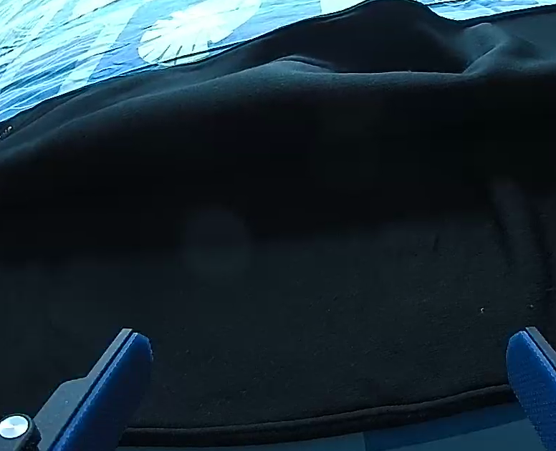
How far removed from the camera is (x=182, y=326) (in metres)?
0.193

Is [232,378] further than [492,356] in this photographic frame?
Yes

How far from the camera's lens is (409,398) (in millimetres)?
150

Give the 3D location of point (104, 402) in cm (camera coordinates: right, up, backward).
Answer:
(-4.1, -4.1, -9.0)

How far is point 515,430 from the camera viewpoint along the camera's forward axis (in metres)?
0.133

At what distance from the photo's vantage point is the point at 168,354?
0.186m

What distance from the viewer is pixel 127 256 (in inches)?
8.84

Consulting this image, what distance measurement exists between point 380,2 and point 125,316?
0.810 feet

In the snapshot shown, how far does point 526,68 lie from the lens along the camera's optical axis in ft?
0.630

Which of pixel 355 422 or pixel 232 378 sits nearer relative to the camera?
pixel 355 422

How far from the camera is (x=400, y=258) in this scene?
18.5cm

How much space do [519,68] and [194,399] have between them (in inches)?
8.81

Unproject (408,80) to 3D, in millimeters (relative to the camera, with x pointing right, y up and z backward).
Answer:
(64, 73, -205)

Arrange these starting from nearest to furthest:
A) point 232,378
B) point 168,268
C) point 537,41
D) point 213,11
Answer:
point 232,378
point 168,268
point 537,41
point 213,11

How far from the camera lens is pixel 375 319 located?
17.3 cm

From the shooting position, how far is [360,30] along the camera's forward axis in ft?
0.872

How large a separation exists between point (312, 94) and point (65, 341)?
0.180 metres

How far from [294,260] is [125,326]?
88mm

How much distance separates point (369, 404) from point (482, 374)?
4.5 cm

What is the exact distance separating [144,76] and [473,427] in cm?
31.8

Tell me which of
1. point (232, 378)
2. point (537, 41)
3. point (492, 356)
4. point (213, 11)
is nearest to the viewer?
point (492, 356)

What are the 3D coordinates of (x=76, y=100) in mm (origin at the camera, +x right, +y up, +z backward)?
(-162, 96, -312)

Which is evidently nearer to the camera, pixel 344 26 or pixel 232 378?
pixel 232 378
